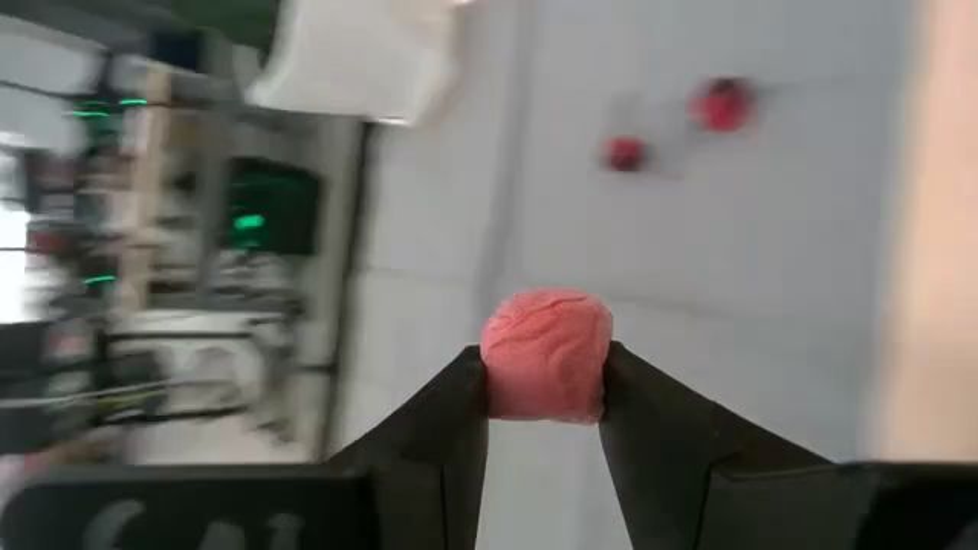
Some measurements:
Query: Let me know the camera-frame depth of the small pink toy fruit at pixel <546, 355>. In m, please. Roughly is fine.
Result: The small pink toy fruit at pixel <546, 355> sits about 0.10 m away.
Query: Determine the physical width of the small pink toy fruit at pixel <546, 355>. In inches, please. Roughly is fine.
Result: Approximately 1 in.
